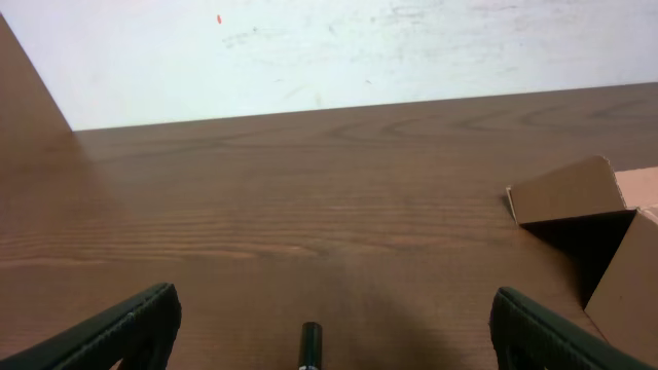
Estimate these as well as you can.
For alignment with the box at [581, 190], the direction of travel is right.
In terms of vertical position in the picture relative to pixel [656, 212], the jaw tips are further down.
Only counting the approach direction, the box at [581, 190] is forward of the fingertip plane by 14 cm.
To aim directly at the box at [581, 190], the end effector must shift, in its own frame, down.
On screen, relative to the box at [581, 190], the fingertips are lower.
